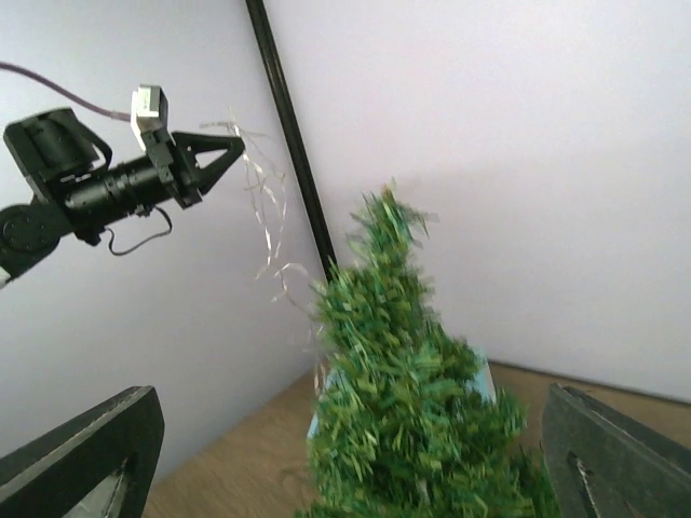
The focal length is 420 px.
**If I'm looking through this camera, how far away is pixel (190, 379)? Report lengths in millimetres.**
approx. 889 millimetres

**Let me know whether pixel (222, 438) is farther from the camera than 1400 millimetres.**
no

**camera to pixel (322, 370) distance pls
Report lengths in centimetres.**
approx. 100.3 centimetres

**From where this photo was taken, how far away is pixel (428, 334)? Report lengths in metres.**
approx. 0.263 metres

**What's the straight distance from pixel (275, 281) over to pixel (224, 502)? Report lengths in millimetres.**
approx. 493 millimetres

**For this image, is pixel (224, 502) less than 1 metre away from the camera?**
yes

